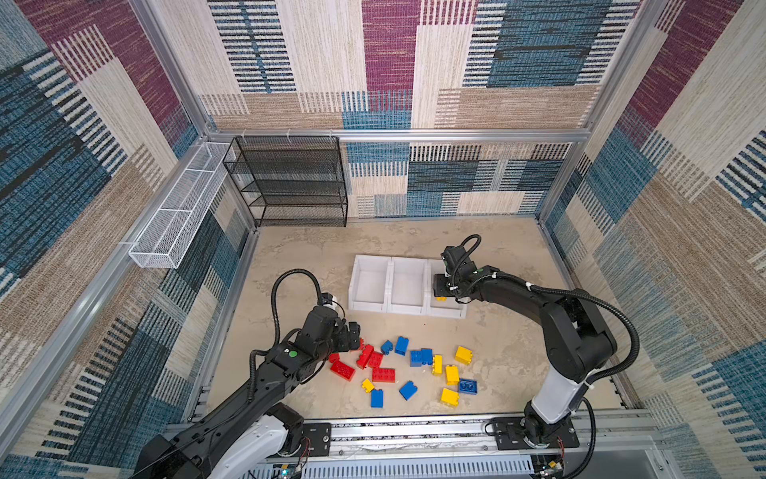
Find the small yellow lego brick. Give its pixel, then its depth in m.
(368, 386), 0.817 m
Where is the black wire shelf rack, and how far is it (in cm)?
(282, 181), 111.3 cm
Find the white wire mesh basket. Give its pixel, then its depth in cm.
(164, 242), 71.3 cm
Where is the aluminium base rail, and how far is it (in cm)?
(450, 446), 74.0 cm
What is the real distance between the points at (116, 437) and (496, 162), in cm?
126.9
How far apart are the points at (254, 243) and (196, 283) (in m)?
0.31
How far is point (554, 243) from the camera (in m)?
1.20
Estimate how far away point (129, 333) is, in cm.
67.1
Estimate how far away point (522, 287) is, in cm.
58.7
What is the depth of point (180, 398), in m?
0.83
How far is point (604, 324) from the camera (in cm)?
50.4
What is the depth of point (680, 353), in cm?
68.9
